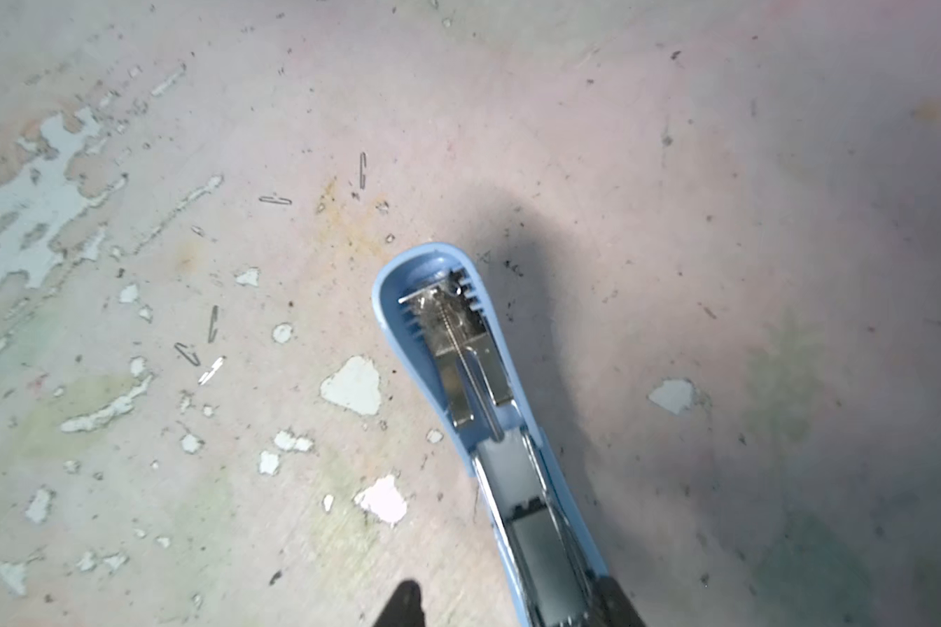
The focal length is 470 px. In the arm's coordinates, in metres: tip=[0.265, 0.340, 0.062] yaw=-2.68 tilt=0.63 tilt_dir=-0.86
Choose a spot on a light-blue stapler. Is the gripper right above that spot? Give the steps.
Light-blue stapler: pixel (493, 434)
Going straight down, the gripper lands at: (524, 538)
Gap right in the picture ~ -0.005 m
Gap up in the picture ~ 0.030 m
Picture right, in the arm's axes = (cos(yaw), sin(yaw)) = (cos(-2.68), sin(-2.68)) = (-0.895, -0.445)
Picture up, in the arm's axes = (-sin(yaw), cos(yaw)) = (0.445, -0.895)
Move = gap right * picture right + gap up * picture up = -0.005 * (-0.895, -0.445) + 0.030 * (0.445, -0.895) = (0.018, -0.025) m
Goal = tip + move = (0.265, 0.340) + (0.018, -0.025) = (0.283, 0.315) m
Distance to move = sqrt(0.018**2 + (-0.025)**2) = 0.031 m
Lined up (within 0.02 m)? 0.031 >= 0.02, so no
